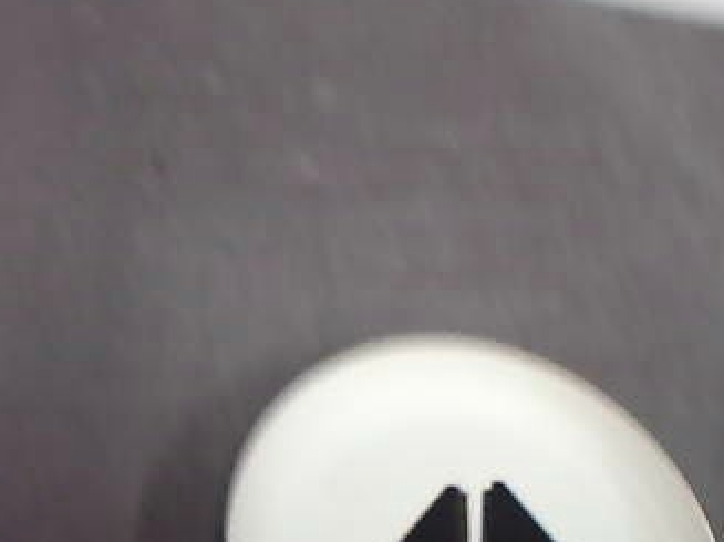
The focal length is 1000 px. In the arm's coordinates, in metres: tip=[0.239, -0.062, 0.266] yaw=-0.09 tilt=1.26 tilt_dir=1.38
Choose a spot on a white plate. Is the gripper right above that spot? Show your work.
White plate: pixel (392, 472)
Spot straight below the gripper: below the picture
Gap right in the picture ≈ 0.034 m
Gap up in the picture ≈ 0.198 m
Picture right, in the arm's axes = (cos(yaw), sin(yaw)) = (cos(-0.09), sin(-0.09)) = (0.996, -0.090)
Picture up, in the arm's axes = (-sin(yaw), cos(yaw)) = (0.090, 0.996)
Move = gap right * picture right + gap up * picture up = 0.034 * (0.996, -0.090) + 0.198 * (0.090, 0.996) = (0.052, 0.194) m
New position = tip + move = (0.239, -0.062) + (0.052, 0.194) = (0.291, 0.132) m
Distance to move = sqrt(0.052^2 + 0.194^2) = 0.201 m
Lined up (within 0.02 m)? 0.201 >= 0.02, so no
